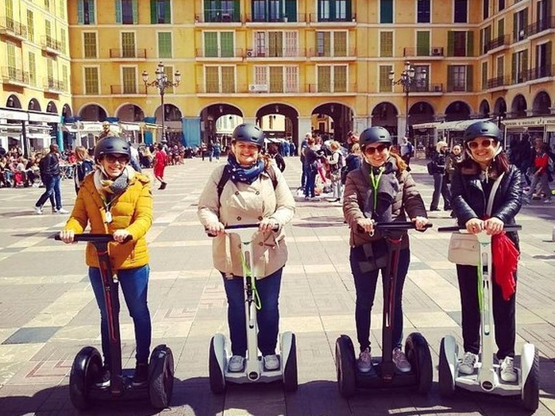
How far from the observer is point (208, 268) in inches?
290

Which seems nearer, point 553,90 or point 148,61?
point 553,90

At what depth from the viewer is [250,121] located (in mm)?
42970

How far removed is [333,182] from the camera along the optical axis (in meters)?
14.4

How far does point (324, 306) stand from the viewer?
563 centimetres

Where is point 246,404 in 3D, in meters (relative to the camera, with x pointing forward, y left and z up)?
(3.72, 0.19, -1.22)

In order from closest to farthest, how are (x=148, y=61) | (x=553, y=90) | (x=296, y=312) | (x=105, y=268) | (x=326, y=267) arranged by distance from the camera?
(x=105, y=268) < (x=296, y=312) < (x=326, y=267) < (x=553, y=90) < (x=148, y=61)

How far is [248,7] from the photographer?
4169 centimetres

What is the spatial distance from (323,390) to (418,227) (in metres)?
1.28

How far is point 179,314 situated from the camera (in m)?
5.49

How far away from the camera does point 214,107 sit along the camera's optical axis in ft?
155

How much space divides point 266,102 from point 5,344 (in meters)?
38.7

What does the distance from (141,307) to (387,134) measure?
1.86 m

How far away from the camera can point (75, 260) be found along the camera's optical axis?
7955mm

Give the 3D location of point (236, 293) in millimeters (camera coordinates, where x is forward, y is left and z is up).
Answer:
(3768, 259, -535)

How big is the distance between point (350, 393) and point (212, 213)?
4.61 feet

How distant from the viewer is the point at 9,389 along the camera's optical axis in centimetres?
401

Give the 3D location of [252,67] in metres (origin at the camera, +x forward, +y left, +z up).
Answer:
(42.06, 1.72, 9.82)

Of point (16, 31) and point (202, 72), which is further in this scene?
point (202, 72)

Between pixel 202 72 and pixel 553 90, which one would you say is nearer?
pixel 553 90

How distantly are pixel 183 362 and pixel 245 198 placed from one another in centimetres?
148

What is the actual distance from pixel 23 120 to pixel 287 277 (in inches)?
815

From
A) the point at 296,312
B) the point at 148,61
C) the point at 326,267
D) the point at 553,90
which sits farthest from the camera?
the point at 148,61
